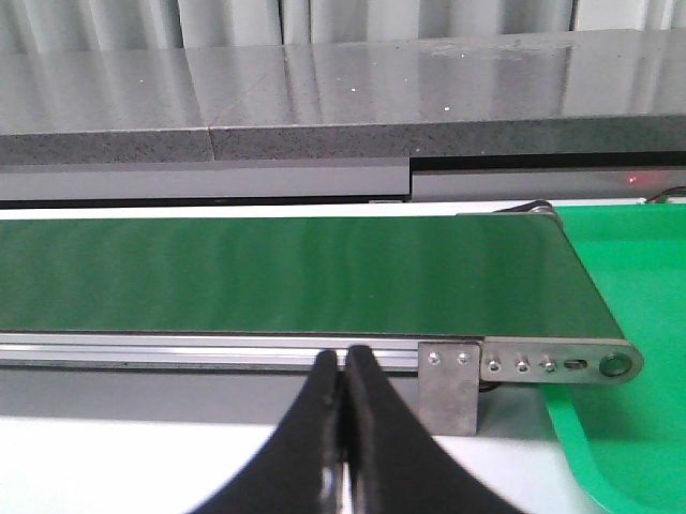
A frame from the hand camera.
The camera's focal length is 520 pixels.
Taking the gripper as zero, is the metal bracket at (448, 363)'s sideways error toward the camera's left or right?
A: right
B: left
A
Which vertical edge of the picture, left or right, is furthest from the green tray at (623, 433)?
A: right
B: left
B
